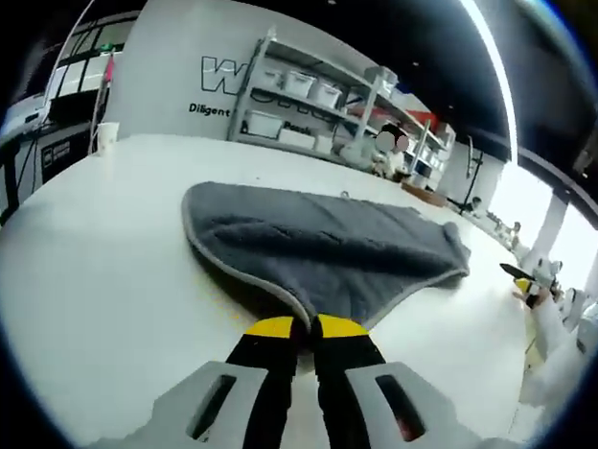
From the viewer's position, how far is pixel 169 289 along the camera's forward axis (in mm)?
124

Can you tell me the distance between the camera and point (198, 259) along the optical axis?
0.16 meters

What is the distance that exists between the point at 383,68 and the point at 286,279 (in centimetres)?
317.3

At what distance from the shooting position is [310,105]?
2.57 metres

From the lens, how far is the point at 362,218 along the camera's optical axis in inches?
15.18

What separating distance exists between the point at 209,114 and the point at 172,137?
5.855ft

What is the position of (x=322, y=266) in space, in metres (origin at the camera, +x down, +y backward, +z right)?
(0.044, -0.212, 0.025)

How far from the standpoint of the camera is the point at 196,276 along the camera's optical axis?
14.6cm

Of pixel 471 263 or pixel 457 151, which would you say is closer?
pixel 471 263

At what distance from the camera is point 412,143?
297.6cm

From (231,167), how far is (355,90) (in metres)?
3.06

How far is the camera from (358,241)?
0.23 m

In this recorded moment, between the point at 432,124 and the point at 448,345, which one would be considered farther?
the point at 432,124

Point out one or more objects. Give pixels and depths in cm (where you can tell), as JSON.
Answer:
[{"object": "grey towel", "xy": [319, 241], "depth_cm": 21.7}, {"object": "paper cup", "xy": [106, 136]}, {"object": "white table", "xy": [100, 273]}]

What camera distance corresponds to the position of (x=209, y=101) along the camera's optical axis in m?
2.00

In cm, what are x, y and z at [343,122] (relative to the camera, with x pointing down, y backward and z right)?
(-159.2, -283.2, 68.4)

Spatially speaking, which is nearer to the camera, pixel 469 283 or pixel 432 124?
pixel 469 283

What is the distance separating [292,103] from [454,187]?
207.32 inches
